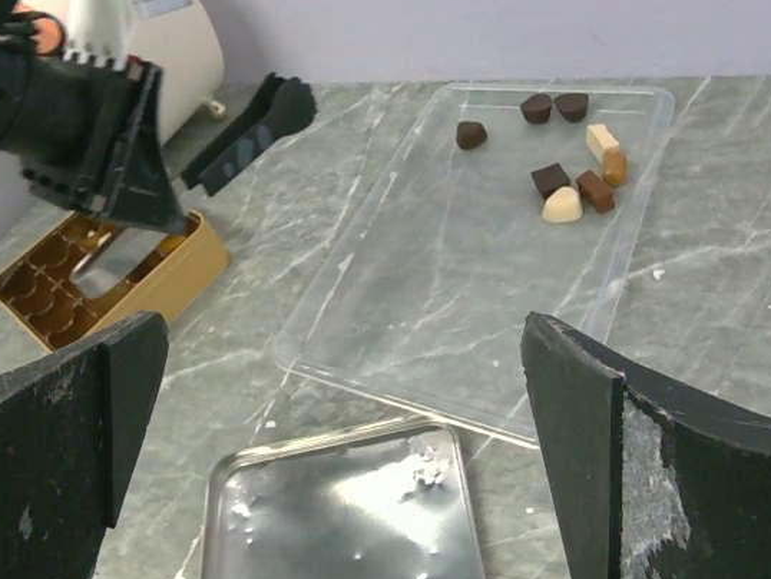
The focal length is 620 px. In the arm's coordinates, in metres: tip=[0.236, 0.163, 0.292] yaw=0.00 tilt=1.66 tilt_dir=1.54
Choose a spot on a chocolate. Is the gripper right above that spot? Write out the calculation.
Chocolate: at (594, 188)
Spot straight below the gripper: below the image
Error right in the image ≈ 0.119 m
Error up in the image ≈ 0.311 m
Image right, in the arm's axes = (cos(yaw), sin(yaw)) = (cos(0.00), sin(0.00)) = (1.000, 0.000)
Image up, in the arm's axes = (-sin(yaw), cos(yaw)) = (0.000, 1.000)
Move = error right × image right + error up × image up = 0.119 × (1.000, 0.000) + 0.311 × (0.000, 1.000) = (0.119, 0.311) m
Target = tip + move = (0.236, 0.163) + (0.119, 0.311) = (0.355, 0.474) m
Distance to move = √(0.119² + 0.311²) = 0.333 m
Lined up (within 0.02 m)? 0.333 ≥ 0.02, so no
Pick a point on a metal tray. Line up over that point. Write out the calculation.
Metal tray: at (340, 513)
Spot straight below the gripper: below the image
Error right in the image ≈ -0.104 m
Error up in the image ≈ 0.077 m
Image right, in the arm's axes = (cos(yaw), sin(yaw)) = (cos(0.00), sin(0.00)) = (1.000, 0.000)
Image up, in the arm's axes = (-sin(yaw), cos(yaw)) = (0.000, 1.000)
Move = error right × image right + error up × image up = -0.104 × (1.000, 0.000) + 0.077 × (0.000, 1.000) = (-0.104, 0.077) m
Target = tip + move = (0.236, 0.163) + (-0.104, 0.077) = (0.132, 0.240) m
Distance to move = √((-0.104)² + 0.077²) = 0.129 m
Lined up before the move (within 0.02 m)? 0.129 ≥ 0.02, so no
